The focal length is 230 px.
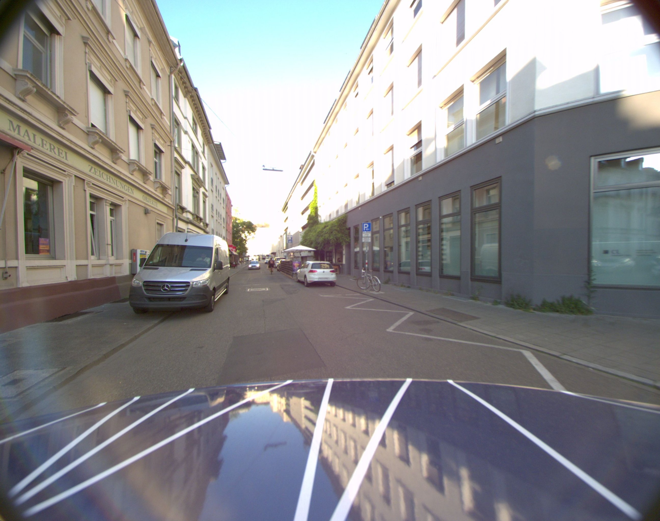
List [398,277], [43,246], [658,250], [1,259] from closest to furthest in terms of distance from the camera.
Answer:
[1,259] < [658,250] < [43,246] < [398,277]

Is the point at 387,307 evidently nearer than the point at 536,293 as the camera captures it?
No

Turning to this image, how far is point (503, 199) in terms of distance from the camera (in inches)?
264

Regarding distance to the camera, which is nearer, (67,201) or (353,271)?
(67,201)

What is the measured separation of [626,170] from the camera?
5.54 metres

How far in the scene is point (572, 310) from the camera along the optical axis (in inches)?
224

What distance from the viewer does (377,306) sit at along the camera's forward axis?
8259 millimetres

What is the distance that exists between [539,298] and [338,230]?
13.9 m

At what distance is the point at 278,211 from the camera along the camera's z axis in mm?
75756

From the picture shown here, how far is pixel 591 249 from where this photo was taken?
18.2ft

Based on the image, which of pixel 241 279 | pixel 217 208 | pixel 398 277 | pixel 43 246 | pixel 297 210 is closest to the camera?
pixel 43 246

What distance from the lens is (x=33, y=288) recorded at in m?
5.55

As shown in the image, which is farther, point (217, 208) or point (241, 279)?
point (217, 208)

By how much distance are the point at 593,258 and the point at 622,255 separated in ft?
1.94

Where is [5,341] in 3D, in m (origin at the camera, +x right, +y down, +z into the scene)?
(-6.46, 1.54, 4.59)

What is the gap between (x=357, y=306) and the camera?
8.14 meters

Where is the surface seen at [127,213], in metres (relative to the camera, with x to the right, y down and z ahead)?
(-8.30, -2.02, 9.42)

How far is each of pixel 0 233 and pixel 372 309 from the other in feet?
29.2

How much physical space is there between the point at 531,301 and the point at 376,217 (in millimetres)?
9132

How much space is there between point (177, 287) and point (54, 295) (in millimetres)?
3031

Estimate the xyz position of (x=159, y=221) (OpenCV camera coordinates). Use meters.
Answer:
(-9.23, -2.24, 12.44)

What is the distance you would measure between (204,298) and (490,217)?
9.24 metres

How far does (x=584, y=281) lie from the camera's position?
5574mm
